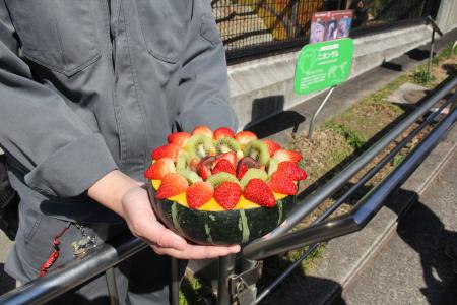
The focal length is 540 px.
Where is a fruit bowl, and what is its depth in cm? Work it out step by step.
Location: (221, 185)
Endpoints: (148, 183), (297, 187)
Apparent size = sqrt((297 - 148)^2 + (187 - 183)^2) = 149 px
Real size ≈ 21.8 cm
Depth = focal length * real size / apparent size = 540 * 21.8 / 149 = 79.0 cm
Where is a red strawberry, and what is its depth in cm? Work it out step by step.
Location: (172, 186)
Endpoints: (156, 195), (185, 178)
Apparent size = sqrt((185 - 156)^2 + (195 - 178)^2) = 34 px
Real size ≈ 4.8 cm
Depth = focal length * real size / apparent size = 540 * 4.8 / 34 = 76.2 cm
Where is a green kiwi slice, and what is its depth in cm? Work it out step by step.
Location: (221, 179)
Endpoints: (206, 180), (236, 178)
Apparent size = sqrt((236 - 206)^2 + (180 - 178)^2) = 30 px
Real size ≈ 4.2 cm
Depth = focal length * real size / apparent size = 540 * 4.2 / 30 = 75.6 cm
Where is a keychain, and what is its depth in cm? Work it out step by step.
Location: (83, 243)
Endpoints: (78, 256), (83, 226)
Apparent size = sqrt((83 - 78)^2 + (256 - 226)^2) = 30 px
Real size ≈ 5.5 cm
Depth = focal length * real size / apparent size = 540 * 5.5 / 30 = 99.0 cm
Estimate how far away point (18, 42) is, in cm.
85.4
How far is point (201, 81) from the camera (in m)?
1.050
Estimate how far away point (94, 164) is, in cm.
83.1
